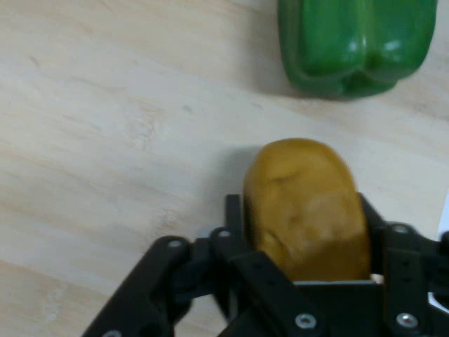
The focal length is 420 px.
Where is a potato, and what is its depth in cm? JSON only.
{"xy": [306, 208], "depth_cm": 16.1}
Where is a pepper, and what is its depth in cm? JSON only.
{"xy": [358, 42], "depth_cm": 17.9}
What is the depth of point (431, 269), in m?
0.14
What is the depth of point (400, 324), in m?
0.09
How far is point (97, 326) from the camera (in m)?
0.10
